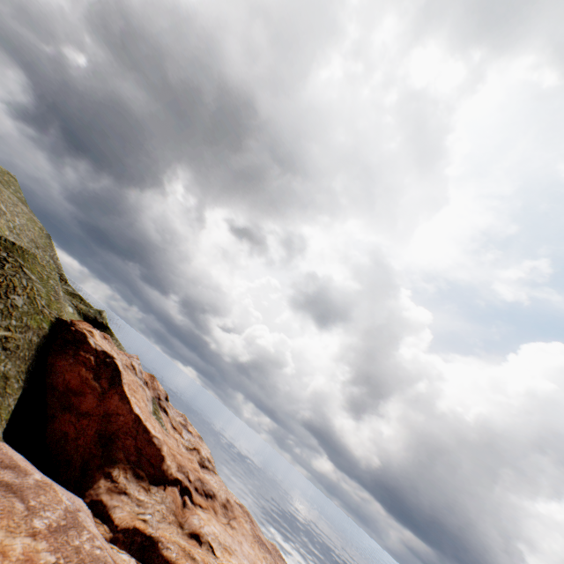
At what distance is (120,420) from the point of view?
33.0m

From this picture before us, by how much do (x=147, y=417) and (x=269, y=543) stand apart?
100 feet

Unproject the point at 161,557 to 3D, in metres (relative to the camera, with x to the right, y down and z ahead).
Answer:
(-11.14, 25.50, 26.11)

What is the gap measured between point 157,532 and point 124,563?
386 cm

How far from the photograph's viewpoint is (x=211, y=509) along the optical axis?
38531mm

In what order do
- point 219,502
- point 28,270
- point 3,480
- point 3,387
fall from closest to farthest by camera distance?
point 3,480
point 3,387
point 28,270
point 219,502

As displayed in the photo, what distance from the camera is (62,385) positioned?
32.4 meters

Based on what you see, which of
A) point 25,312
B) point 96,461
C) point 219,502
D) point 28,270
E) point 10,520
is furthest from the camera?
point 219,502

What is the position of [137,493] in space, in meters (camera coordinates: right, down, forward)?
(-15.84, 23.30, 31.00)

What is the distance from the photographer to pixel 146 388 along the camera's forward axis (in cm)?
4812

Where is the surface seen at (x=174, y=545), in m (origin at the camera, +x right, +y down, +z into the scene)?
(-10.52, 25.71, 27.47)

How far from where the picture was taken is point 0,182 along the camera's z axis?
67.7 m

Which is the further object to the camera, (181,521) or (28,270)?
(28,270)

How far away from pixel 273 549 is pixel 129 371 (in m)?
36.7

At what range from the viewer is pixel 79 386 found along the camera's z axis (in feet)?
109

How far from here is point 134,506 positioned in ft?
96.7

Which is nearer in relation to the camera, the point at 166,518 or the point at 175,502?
the point at 166,518

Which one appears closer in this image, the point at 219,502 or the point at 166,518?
the point at 166,518

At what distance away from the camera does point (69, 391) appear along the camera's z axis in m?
32.4

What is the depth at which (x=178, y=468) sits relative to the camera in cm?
3719

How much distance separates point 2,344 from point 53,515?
18.9 meters

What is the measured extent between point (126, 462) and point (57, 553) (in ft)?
56.2

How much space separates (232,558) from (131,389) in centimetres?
2357
